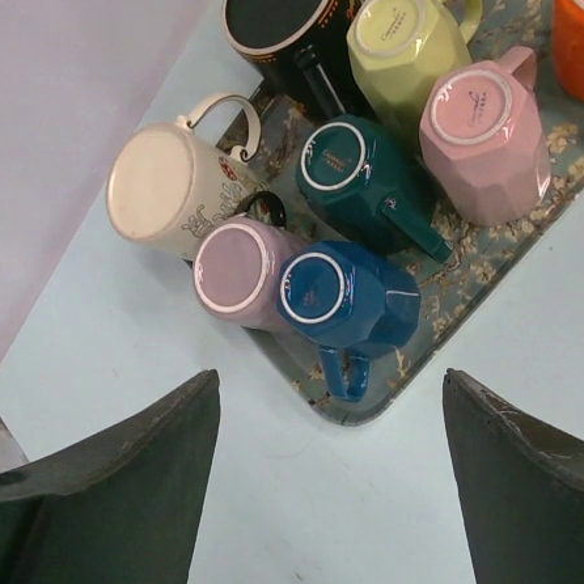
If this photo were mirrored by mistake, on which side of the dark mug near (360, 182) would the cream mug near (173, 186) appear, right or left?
right

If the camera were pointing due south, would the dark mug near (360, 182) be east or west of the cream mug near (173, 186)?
west

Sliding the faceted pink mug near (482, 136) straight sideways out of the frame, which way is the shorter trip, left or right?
right

